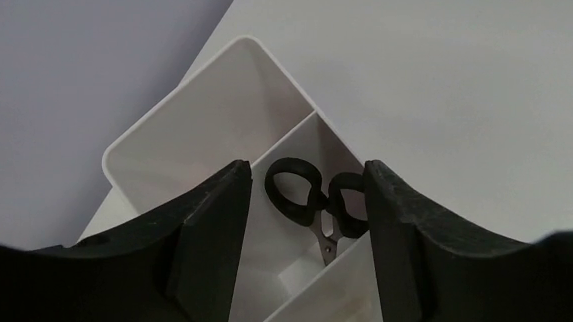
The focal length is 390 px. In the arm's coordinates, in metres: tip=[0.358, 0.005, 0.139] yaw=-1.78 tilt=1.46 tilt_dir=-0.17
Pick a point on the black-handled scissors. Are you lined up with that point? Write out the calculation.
Black-handled scissors: at (307, 215)
Going straight down, the gripper lands at: (327, 190)
Gap right in the picture: about -0.015 m
Gap up in the picture: about -0.004 m
Picture right, in the arm's axes = (cos(yaw), sin(yaw)) = (cos(-1.78), sin(-1.78)) = (-0.208, -0.978)
Picture up, in the arm's axes = (-sin(yaw), cos(yaw)) = (0.978, -0.208)
Move = gap right * picture right + gap up * picture up = -0.015 * (-0.208, -0.978) + (-0.004) * (0.978, -0.208) = (-0.001, 0.016) m
Target = tip + move = (0.358, 0.005) + (-0.001, 0.016) = (0.357, 0.021) m
Distance to move = sqrt((-0.001)^2 + 0.016^2) = 0.016 m
Lined up (within 0.02 m)? 0.016 < 0.02, so yes
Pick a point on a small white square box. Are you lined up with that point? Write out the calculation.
Small white square box: at (240, 108)
Going straight down, the gripper lands at: (327, 190)
Gap right in the picture: about -0.048 m
Gap up in the picture: about 0.053 m
Picture right, in the arm's axes = (cos(yaw), sin(yaw)) = (cos(-1.78), sin(-1.78)) = (-0.208, -0.978)
Picture up, in the arm's axes = (-sin(yaw), cos(yaw)) = (0.978, -0.208)
Move = gap right * picture right + gap up * picture up = -0.048 * (-0.208, -0.978) + 0.053 * (0.978, -0.208) = (0.062, 0.036) m
Target = tip + move = (0.358, 0.005) + (0.062, 0.036) = (0.420, 0.041) m
Distance to move = sqrt(0.062^2 + 0.036^2) = 0.072 m
Lined up (within 0.02 m)? 0.072 >= 0.02, so no
